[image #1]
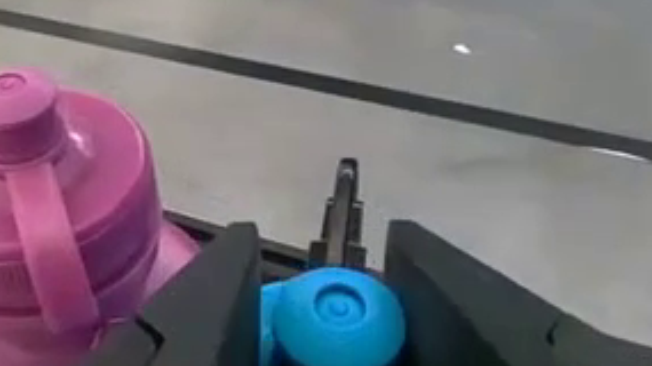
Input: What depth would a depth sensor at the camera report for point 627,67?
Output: about 6.7 feet
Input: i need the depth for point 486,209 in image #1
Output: about 5.4 feet
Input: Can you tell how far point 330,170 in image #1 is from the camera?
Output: about 5.5 feet
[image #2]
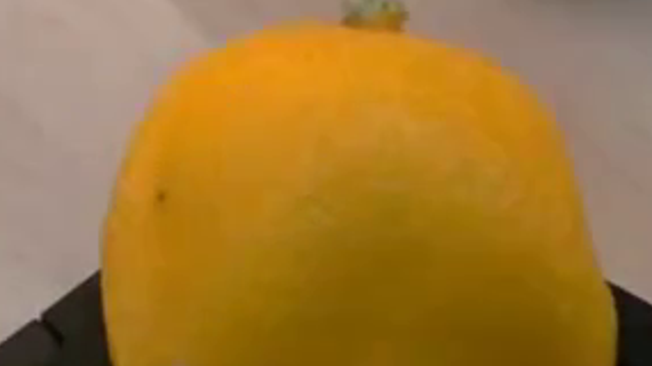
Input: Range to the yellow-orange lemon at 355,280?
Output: about 0.2 feet
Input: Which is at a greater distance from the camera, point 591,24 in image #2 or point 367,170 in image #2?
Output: point 591,24 in image #2
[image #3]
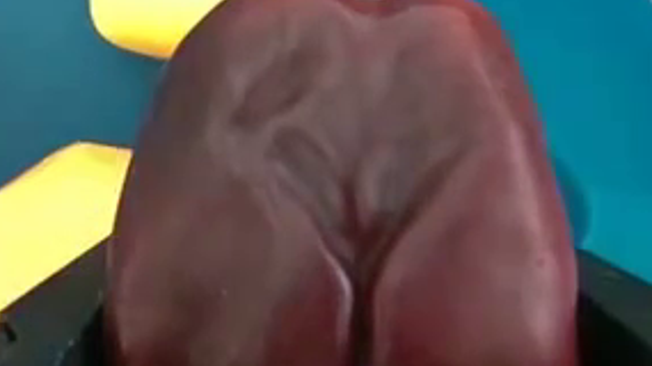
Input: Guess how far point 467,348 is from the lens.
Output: about 0.2 feet
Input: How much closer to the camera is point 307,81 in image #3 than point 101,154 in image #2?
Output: 0.3 feet
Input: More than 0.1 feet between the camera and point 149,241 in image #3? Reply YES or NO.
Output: YES
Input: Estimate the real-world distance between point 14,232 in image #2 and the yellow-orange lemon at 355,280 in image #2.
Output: about 0.5 feet
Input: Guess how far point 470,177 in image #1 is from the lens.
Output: about 5.6 feet
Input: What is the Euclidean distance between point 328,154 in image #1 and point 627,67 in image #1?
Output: about 3.0 feet
